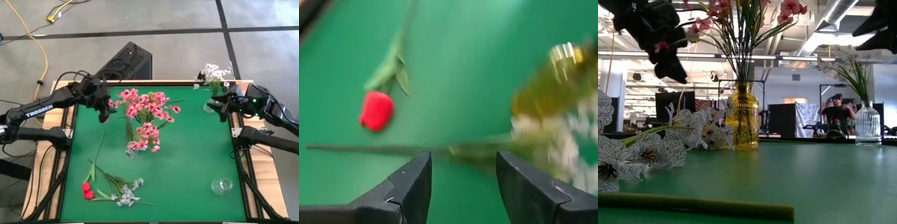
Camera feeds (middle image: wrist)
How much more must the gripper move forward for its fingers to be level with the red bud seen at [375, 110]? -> About 5.8 inches along the axis.
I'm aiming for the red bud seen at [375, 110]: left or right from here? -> Should be left.
